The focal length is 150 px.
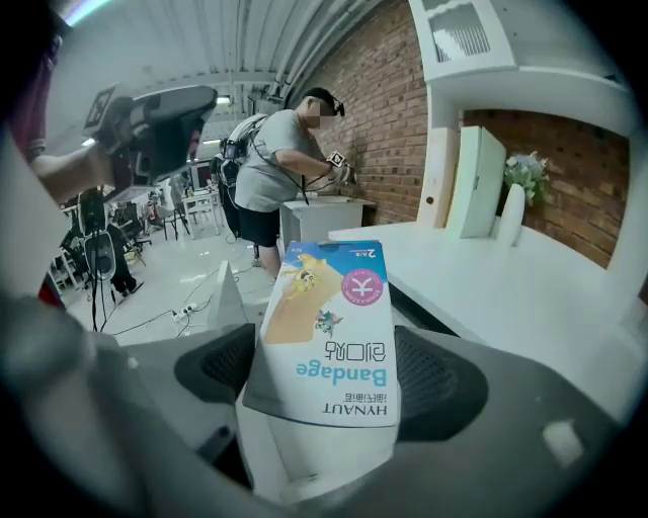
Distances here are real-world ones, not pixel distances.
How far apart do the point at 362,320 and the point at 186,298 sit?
174.9cm

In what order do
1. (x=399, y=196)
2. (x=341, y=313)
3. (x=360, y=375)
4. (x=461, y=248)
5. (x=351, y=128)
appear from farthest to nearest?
1. (x=351, y=128)
2. (x=399, y=196)
3. (x=461, y=248)
4. (x=341, y=313)
5. (x=360, y=375)

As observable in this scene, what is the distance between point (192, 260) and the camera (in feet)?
5.936

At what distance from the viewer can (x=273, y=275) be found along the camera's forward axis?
4.122 ft

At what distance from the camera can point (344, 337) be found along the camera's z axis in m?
0.078

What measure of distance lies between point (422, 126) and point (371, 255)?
101.0cm

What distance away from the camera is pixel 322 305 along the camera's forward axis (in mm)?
94

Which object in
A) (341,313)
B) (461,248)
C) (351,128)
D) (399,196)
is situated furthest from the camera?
(351,128)

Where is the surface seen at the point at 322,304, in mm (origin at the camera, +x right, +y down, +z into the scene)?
(-1, 31, 94)

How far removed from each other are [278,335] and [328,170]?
88.1 cm

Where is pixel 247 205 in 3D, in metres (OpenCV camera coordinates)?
(-0.514, -0.332, 0.944)

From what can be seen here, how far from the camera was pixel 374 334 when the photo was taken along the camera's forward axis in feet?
0.252

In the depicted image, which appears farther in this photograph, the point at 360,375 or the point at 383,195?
the point at 383,195

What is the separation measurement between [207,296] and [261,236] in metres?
0.838

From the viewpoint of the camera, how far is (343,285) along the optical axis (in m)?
0.100

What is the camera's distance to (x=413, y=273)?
22.5 centimetres

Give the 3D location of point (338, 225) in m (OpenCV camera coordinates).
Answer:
(0.099, -0.207, 1.038)

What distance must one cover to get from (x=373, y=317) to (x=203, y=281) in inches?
74.67

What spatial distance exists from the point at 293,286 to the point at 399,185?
1.035m

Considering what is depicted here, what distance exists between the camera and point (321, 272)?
0.351 feet

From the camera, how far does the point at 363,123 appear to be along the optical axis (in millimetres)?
996

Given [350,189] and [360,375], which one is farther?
[350,189]

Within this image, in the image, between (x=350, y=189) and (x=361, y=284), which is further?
(x=350, y=189)
